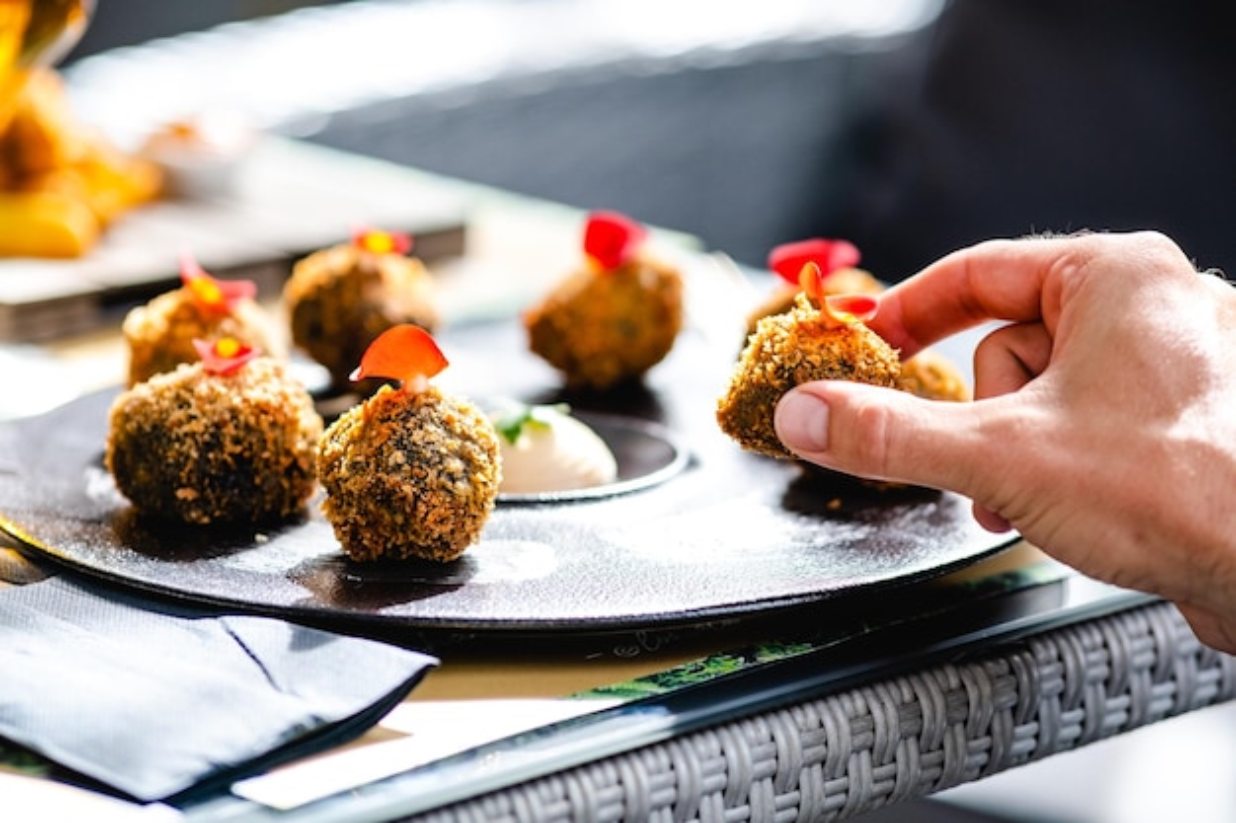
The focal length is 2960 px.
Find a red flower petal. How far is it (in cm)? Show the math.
Location: (401, 358)
Edge pixels: (352, 374), (445, 356)
Span in the image = √((445 − 352)² + (374 − 356)²) = 95 px
Physical span ≈ 2.5 cm
Distance = focal length × physical span ÷ span in the image = 2960 × 2.5 ÷ 95 = 77.9 cm
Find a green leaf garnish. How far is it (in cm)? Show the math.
Location: (528, 421)
Edge pixels: (496, 429), (569, 407)
Span in the image = √((569 − 496)² + (429 − 407)²) = 76 px
Physical span ≈ 2.2 cm
Distance = focal length × physical span ÷ span in the image = 2960 × 2.2 ÷ 76 = 85.7 cm
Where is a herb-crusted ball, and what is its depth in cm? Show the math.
Location: (409, 460)
Edge pixels: (405, 324), (409, 557)
Span in the image = √((409 − 405)² + (557 − 324)²) = 233 px
Physical span ≈ 6.0 cm
Distance = focal length × physical span ÷ span in the image = 2960 × 6.0 ÷ 233 = 76.2 cm
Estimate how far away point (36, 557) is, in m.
0.784
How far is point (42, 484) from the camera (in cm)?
82.4
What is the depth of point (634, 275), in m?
0.942
